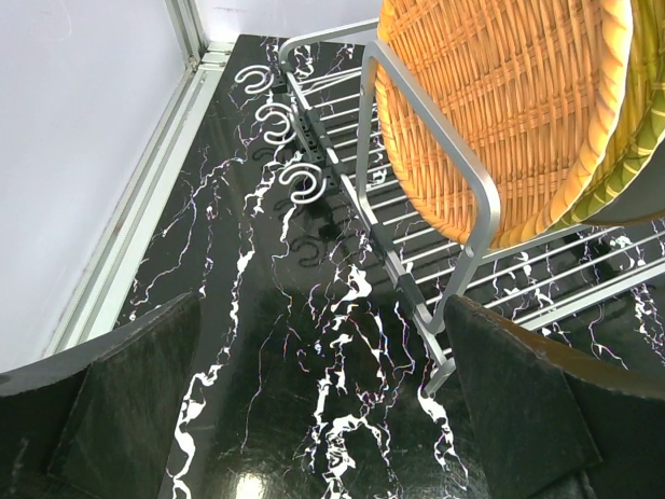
> Where in the image do you see the orange plate, and how far from the camera (in centimetres)? Answer in JSON.
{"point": [492, 98], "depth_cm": 21.3}
> Depth reading at point 645,304 (centimetres)? Answer in JSON.
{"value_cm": 43.0}
